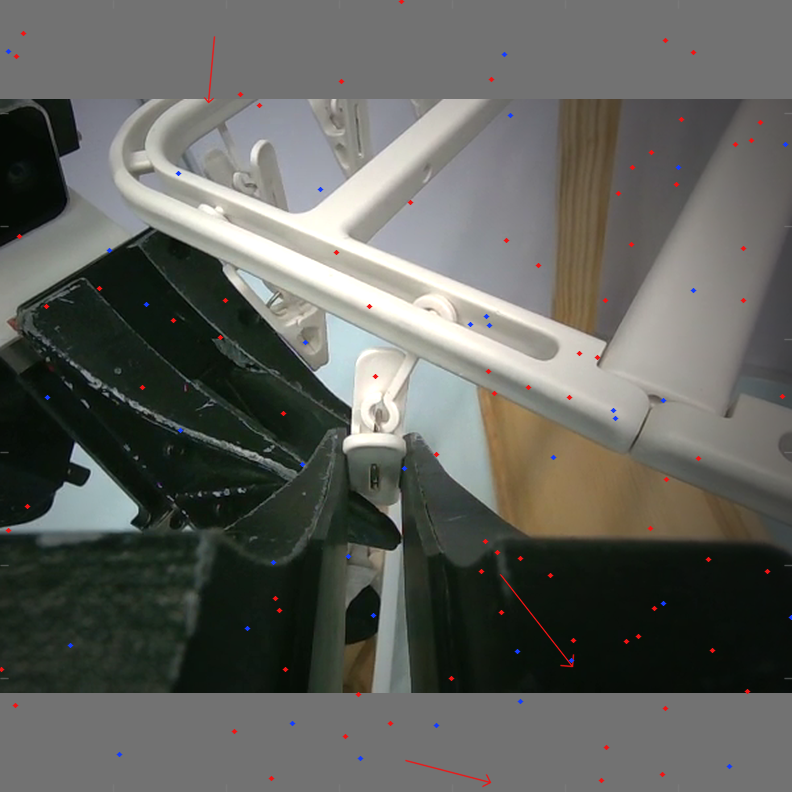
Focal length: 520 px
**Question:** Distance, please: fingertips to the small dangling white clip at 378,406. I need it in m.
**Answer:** 0.021m.

